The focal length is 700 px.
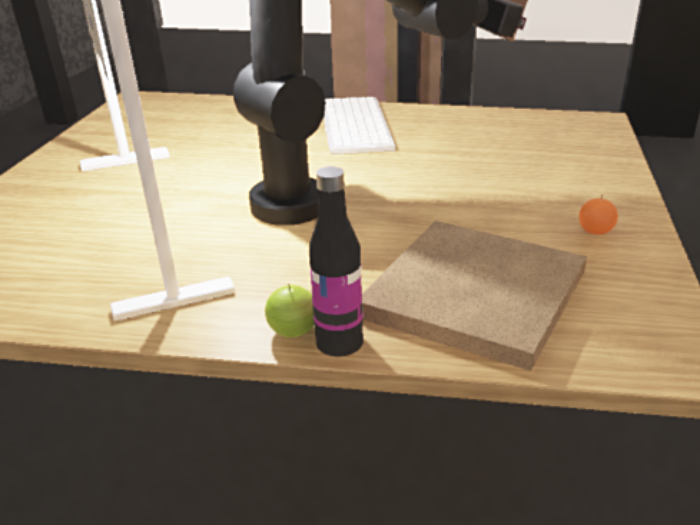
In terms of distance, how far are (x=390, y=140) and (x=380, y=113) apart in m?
0.16

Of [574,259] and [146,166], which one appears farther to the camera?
[574,259]

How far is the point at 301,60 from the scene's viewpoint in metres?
1.06

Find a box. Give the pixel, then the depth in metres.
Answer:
[475, 292], 0.913 metres

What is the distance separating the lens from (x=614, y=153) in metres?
1.37

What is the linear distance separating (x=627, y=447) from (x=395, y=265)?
1.05 m

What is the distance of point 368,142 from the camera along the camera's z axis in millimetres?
1405

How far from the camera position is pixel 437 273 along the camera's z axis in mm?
956

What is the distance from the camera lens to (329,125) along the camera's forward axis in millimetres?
1501

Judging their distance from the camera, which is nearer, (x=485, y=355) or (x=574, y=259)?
(x=485, y=355)

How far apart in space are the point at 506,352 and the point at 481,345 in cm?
3.1

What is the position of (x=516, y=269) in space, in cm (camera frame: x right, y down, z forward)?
(23.2, 1.0, 95.8)

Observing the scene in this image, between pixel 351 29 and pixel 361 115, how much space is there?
1291 millimetres

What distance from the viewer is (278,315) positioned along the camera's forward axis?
2.804 feet

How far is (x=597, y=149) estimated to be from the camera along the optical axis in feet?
4.56

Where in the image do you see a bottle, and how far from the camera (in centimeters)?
(335,269), 78.7 centimeters

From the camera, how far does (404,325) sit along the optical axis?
88.2 cm

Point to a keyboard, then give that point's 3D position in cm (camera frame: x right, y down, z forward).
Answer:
(357, 126), at (1.6, -28.7, 149.0)

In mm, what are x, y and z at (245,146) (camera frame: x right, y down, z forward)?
(-210, -234, 1445)
